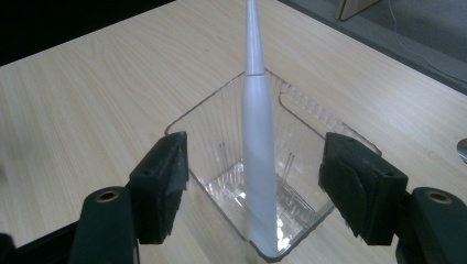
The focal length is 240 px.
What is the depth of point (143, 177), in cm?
6.7
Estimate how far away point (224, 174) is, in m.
0.258
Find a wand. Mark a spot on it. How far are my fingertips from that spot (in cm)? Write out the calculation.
Where the fingertips would meet: pixel (252, 145), depth: about 11.2 cm
Wand: pixel (257, 143), depth: about 16.9 cm
Ahead = object depth - fingertip depth = 16.9 - 11.2 = 5.7 cm
Right of the fingertips: about 0.8 cm
Down from the fingertips: about 0.2 cm
Total distance = sqrt(ahead^2 + right^2 + down^2) = sqrt(5.7^2 + 0.8^2 + 0.2^2) = 5.8 cm
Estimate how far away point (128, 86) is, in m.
0.348
